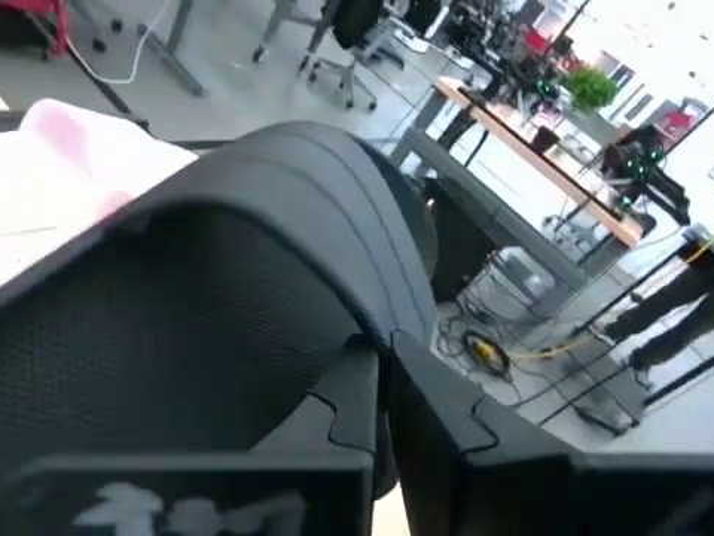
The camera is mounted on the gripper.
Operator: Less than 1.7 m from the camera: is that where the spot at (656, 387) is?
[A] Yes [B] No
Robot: B
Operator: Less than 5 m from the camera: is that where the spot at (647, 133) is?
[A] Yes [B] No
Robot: A
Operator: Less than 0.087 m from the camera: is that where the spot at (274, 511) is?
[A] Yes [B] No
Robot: A
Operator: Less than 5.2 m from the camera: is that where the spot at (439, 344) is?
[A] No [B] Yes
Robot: B
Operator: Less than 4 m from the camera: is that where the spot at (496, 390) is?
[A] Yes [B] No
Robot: A
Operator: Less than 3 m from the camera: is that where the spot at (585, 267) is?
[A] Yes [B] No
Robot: A
